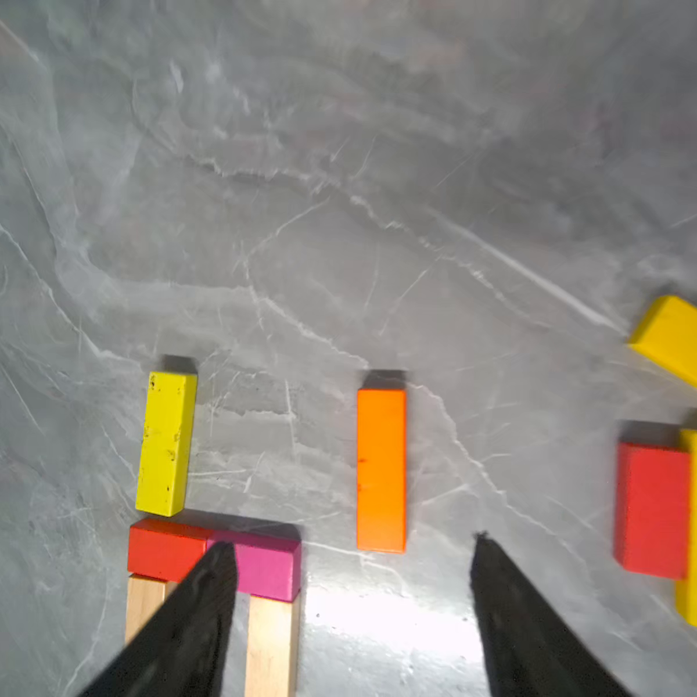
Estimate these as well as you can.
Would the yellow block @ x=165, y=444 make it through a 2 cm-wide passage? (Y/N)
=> N
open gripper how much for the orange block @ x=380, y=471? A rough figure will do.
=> 3 cm
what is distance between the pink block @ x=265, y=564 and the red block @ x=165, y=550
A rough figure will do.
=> 7 cm
